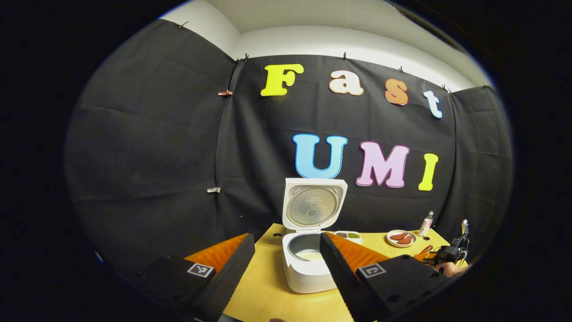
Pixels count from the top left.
**Could you tell me how far apart pixel (240, 177) and the inner pot at (307, 248) really are? Report lengths in mm.**
about 694 mm

**When you look at this photo, can you tell me which of the two, the white rice cooker at (307, 271) or pixel (338, 82), is positioned farther away from the camera that took it?**
pixel (338, 82)

**Checking: how far is the inner pot at (307, 248) from my camera right now? Report lengths in mm.**
about 550 mm

**Who is nearer to the camera, pixel (240, 177) or pixel (371, 239)?**
pixel (371, 239)

**Give the range difference of pixel (177, 141) relative to pixel (263, 277). Report lengths in mm.**
about 244 mm

**Tell me the distance from the viewpoint to pixel (247, 155). Report lengths in mm.**
about 1014 mm

